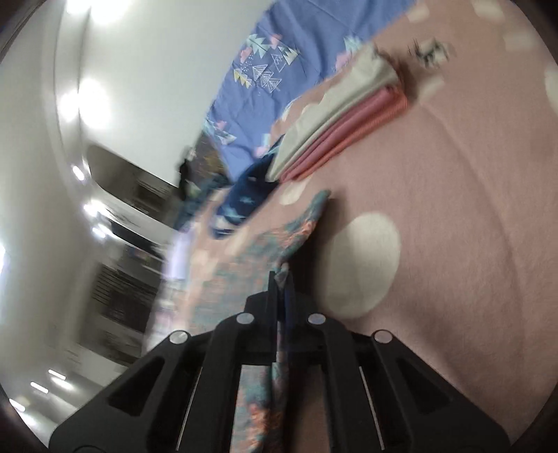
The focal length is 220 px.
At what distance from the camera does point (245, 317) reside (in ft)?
0.273

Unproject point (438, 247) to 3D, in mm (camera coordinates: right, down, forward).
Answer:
(80, 14, 84)

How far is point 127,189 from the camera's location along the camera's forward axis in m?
3.300

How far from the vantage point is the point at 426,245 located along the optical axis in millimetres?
92

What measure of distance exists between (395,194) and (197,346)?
142 mm

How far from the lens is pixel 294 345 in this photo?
0.234 feet

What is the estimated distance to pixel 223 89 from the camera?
992 millimetres

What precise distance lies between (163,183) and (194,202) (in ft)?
10.937

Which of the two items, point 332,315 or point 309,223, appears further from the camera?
point 309,223

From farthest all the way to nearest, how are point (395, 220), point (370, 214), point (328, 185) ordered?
1. point (328, 185)
2. point (370, 214)
3. point (395, 220)

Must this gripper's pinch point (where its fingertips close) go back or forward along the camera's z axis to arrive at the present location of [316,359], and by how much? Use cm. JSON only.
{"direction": "back", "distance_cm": 6.1}

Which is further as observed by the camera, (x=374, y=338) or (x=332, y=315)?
(x=332, y=315)

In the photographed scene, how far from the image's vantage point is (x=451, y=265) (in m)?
0.075

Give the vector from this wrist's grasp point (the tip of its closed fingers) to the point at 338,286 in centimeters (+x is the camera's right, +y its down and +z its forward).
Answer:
(3.9, 0.8, 0.6)

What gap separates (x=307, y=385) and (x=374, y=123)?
0.796ft

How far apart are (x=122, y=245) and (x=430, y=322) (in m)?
5.250

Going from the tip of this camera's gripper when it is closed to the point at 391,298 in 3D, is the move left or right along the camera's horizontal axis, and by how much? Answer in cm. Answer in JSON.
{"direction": "right", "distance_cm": 6.0}

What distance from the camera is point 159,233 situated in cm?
327.2

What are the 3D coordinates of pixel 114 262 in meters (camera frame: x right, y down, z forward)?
(-3.708, 0.964, 3.757)

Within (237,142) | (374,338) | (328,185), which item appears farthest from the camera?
(237,142)

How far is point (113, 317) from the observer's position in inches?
121.92

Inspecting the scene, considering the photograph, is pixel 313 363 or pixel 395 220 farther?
pixel 395 220

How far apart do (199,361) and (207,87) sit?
143.0 cm

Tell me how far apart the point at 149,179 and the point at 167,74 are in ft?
11.200

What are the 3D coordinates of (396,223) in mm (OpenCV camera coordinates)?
(72, 2, 117)

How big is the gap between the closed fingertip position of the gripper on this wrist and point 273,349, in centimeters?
6.0

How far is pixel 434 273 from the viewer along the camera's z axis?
82 mm
